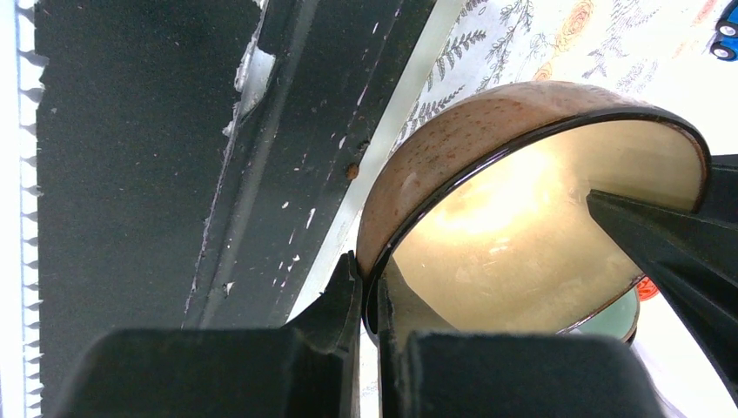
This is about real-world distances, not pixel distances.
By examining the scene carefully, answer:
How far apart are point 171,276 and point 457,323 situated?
0.137 m

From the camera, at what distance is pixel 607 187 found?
0.156 meters

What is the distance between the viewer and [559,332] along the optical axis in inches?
6.97

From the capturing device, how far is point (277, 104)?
0.154 m

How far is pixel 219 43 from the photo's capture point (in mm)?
125

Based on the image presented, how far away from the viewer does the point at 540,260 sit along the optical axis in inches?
7.26

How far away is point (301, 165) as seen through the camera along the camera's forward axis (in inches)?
7.26

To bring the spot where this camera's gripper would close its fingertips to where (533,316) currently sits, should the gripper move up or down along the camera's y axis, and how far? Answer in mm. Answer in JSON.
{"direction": "down", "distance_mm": 32}

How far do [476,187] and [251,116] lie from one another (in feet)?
0.333

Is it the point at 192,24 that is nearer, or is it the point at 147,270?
the point at 192,24

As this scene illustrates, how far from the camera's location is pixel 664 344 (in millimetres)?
696

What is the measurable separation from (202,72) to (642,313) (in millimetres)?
862

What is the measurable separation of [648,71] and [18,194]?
1.627 feet

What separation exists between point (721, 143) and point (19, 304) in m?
0.885

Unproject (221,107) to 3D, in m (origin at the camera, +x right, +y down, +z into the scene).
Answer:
(-0.056, -0.039, 0.139)

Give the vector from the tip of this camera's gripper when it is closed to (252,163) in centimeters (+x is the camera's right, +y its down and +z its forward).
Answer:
(-5.2, -4.0, 1.6)

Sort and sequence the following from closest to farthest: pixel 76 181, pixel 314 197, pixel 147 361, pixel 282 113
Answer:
pixel 147 361 → pixel 76 181 → pixel 282 113 → pixel 314 197

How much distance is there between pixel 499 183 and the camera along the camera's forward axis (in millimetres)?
171

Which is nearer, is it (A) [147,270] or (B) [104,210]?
(B) [104,210]

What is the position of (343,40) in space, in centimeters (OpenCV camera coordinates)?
(-1.2, -7.1, 15.5)

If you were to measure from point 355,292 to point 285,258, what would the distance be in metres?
0.130

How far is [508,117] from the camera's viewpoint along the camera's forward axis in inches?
4.09

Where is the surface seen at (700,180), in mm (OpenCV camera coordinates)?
(111, -11, 126)

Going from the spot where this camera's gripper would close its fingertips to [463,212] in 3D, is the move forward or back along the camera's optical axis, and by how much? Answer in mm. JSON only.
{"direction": "forward", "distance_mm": 28}

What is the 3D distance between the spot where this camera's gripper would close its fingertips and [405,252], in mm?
24

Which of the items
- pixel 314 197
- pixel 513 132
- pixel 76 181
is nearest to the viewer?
pixel 513 132

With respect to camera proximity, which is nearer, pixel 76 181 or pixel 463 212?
pixel 76 181
